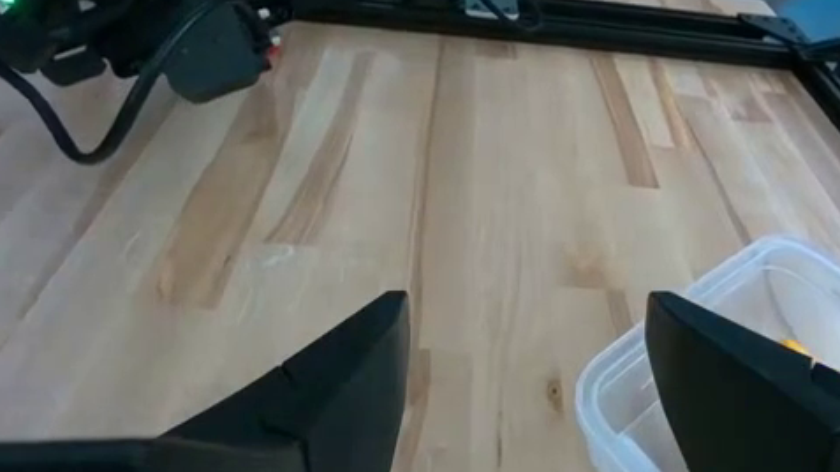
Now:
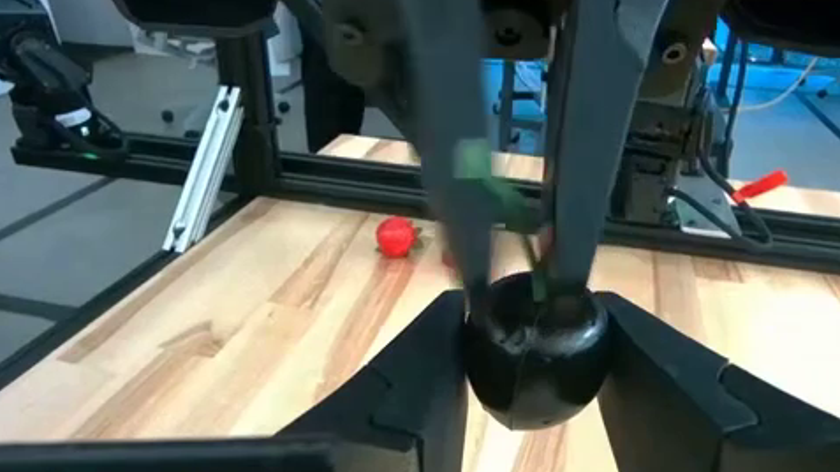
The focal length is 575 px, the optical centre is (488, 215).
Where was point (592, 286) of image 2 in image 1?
[380, 67]
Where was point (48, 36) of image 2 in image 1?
out of view
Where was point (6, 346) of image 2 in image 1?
out of view
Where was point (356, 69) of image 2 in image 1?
moved
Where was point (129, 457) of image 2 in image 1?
on the gripper
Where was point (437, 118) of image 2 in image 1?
moved
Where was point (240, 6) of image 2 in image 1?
moved
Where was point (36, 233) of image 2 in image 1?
out of view
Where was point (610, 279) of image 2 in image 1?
[397, 60]
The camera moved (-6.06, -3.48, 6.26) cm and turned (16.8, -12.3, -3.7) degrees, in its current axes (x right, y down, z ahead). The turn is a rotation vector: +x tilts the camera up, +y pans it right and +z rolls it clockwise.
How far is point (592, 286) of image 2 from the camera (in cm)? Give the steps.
In image 1: (380, 67)
Lens distortion: small
With the camera's turn undone = (380, 67) rotated by (-16.8, 12.3, 3.7) degrees = (511, 238)
Parallax in x = 511 − 592 = -81 px
Pixels from centre = 511 − 488 = 23 px
Depth = (focal length × move right − pixels from centre × move ahead) / parallax = (575 × (-6.06) − 23 × 6.26) / (-81) = (-3484.5 − 143.98) / (-81) = -3628.48 / (-81) = 44.8 cm
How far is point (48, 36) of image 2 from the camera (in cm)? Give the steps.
In image 1: out of view, so can't triangulate
Depth by eye ≈ 54.8 cm
